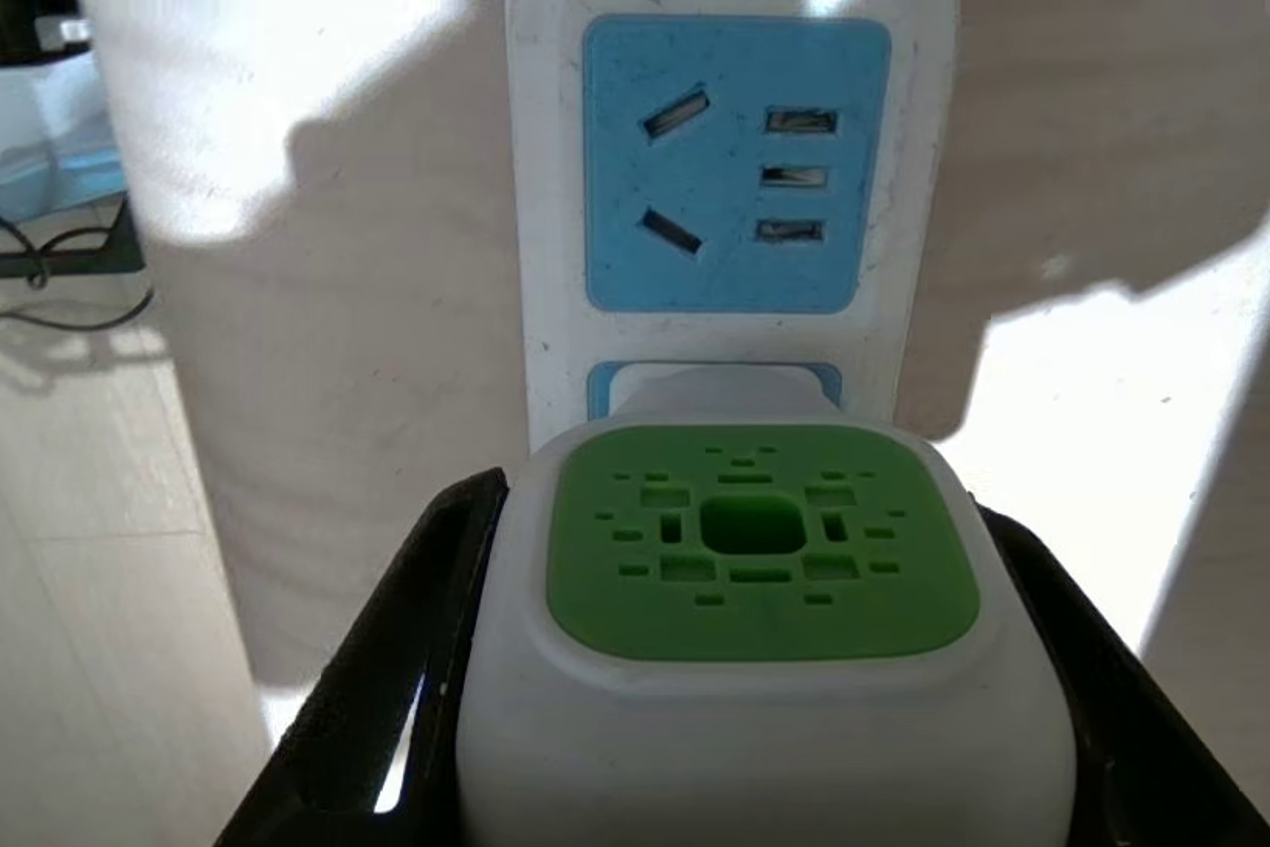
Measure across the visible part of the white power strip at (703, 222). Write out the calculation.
Real size ≈ 5.1 cm
Edge pixels: (518, 222), (924, 222)
Apparent size = 924 - 518 = 406 px
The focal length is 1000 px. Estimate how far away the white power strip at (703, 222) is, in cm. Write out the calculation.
Distance from the camera = focal length * real size / apparent size = 1000 * 5.1 / 406 = 12.6 cm
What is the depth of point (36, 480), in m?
1.141
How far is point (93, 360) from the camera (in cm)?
105.8
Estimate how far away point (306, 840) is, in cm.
7.1
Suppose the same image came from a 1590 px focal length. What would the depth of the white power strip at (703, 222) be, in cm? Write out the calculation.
Distance from the camera = focal length * real size / apparent size = 1590 * 5.1 / 406 = 20.0 cm
